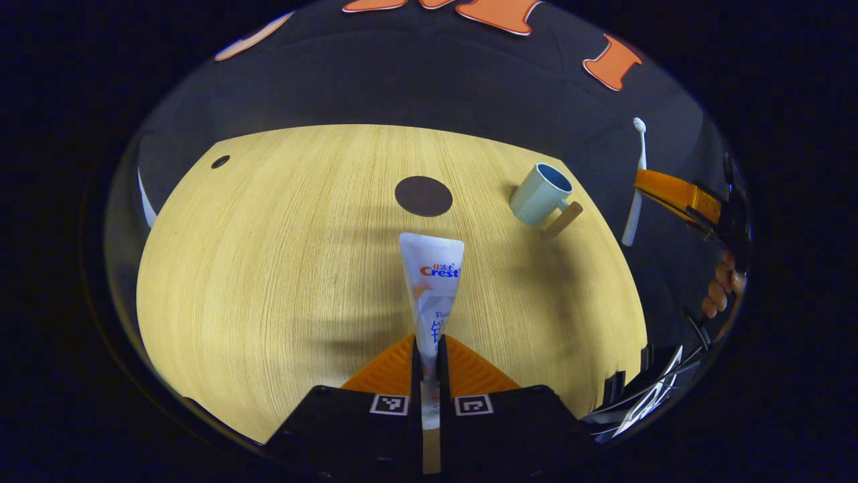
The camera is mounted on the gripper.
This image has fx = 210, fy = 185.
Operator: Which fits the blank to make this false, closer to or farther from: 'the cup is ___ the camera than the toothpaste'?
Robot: Closer to
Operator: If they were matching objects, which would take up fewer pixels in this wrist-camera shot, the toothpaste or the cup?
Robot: The cup
